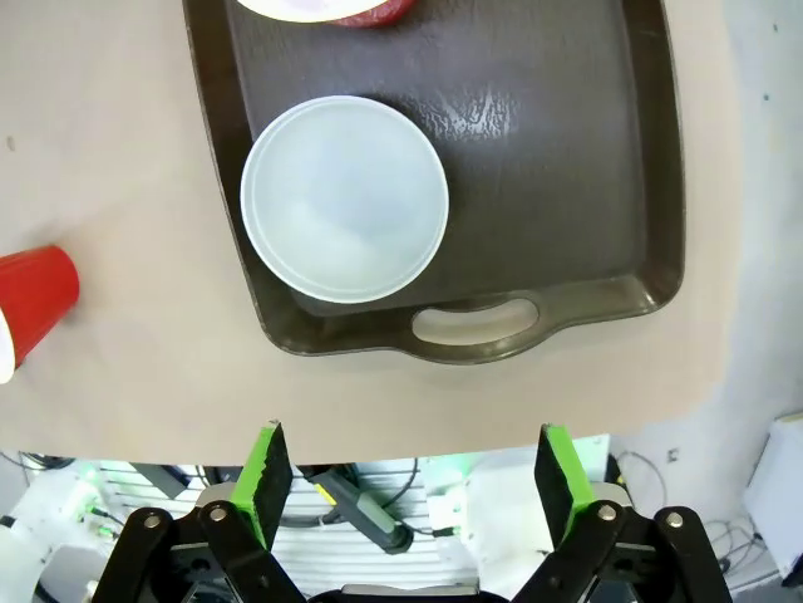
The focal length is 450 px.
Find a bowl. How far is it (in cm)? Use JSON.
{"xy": [344, 191], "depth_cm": 27.6}
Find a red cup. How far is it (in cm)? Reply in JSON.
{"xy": [38, 277], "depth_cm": 27.9}
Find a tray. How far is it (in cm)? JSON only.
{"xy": [542, 99], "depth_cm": 24.9}
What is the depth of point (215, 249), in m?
0.31
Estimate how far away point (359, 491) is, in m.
0.56
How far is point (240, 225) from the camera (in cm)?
27.5
